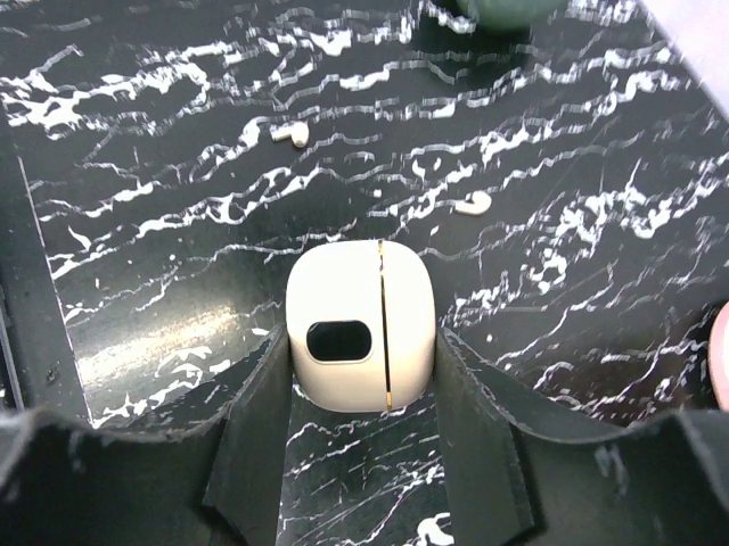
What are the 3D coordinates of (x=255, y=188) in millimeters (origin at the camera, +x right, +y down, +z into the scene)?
(-94, -75, 372)

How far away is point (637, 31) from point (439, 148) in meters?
0.338

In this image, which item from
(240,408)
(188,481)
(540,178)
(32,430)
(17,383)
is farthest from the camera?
(540,178)

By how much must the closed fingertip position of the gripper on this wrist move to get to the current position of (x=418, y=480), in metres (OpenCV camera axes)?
(0.037, 0.126, 0.168)

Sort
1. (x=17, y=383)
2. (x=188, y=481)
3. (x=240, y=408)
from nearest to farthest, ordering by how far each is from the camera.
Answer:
1. (x=188, y=481)
2. (x=240, y=408)
3. (x=17, y=383)

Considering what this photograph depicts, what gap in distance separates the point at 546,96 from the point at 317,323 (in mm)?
450

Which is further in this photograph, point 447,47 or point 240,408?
point 447,47

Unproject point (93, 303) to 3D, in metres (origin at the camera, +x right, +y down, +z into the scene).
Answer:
(-0.197, 0.018, 0.318)

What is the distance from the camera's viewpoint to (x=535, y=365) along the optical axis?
0.364 meters

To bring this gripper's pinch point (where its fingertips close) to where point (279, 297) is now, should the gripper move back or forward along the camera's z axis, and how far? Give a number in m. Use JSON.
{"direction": "forward", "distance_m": 0.195}

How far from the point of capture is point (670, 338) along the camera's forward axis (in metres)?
0.397

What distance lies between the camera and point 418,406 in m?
0.335

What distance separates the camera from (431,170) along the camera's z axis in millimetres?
411

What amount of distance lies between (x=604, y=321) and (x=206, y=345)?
0.332 metres

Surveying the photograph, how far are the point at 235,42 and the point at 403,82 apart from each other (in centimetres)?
16.5

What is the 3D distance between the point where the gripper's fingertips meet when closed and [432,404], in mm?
209

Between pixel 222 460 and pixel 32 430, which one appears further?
pixel 222 460

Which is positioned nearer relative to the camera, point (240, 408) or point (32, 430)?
point (32, 430)

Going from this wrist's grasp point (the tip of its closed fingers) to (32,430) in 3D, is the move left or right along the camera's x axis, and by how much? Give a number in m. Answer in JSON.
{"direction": "left", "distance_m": 0.026}

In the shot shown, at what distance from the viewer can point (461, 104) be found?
44.6 cm

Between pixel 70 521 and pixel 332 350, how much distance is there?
0.296ft

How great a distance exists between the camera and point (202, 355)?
319mm

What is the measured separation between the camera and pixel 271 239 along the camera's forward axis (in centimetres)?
35.9

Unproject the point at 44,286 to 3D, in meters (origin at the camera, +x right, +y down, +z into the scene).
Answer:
(-0.233, 0.006, 0.317)

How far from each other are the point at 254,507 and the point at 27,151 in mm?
384

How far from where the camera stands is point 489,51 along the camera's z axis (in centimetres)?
47.9

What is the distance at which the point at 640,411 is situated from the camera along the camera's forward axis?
368mm
